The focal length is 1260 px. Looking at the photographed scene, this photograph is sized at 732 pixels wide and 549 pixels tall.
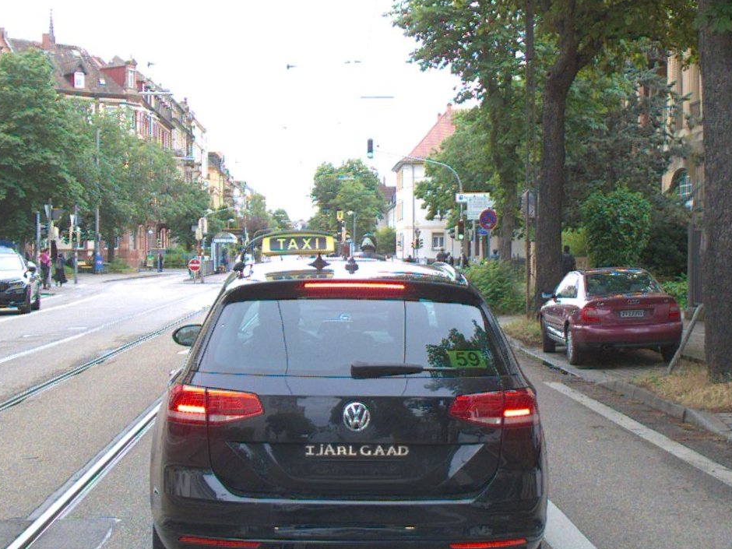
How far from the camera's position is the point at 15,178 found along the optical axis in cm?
7505

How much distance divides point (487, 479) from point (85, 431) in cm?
653

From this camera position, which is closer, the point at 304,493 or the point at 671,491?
the point at 304,493

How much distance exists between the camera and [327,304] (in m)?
5.06

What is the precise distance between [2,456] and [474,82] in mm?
29720

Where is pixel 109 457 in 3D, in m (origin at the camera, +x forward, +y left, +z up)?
(9.62, 1.96, -1.34)

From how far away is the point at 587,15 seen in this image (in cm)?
2563

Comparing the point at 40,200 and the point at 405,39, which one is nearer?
the point at 405,39

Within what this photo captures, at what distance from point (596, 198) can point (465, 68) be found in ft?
19.7

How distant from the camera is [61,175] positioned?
7514 centimetres

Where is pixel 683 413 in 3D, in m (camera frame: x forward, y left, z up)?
(13.04, -3.27, -1.36)

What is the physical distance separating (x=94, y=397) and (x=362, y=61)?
51.7ft

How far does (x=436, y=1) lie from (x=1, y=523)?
2797 centimetres

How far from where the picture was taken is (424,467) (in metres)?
4.99

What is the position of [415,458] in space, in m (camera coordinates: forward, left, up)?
(4.99, -0.19, -0.69)

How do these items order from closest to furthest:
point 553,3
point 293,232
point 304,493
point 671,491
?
point 304,493 → point 293,232 → point 671,491 → point 553,3

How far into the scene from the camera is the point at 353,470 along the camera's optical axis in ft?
15.9

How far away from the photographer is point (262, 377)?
5038mm

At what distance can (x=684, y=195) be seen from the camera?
44509 millimetres

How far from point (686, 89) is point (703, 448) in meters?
35.0

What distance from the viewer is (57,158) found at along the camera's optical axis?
75.6m

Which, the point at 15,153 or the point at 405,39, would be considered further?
the point at 15,153

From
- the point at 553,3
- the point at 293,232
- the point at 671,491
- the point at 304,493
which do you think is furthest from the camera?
the point at 553,3
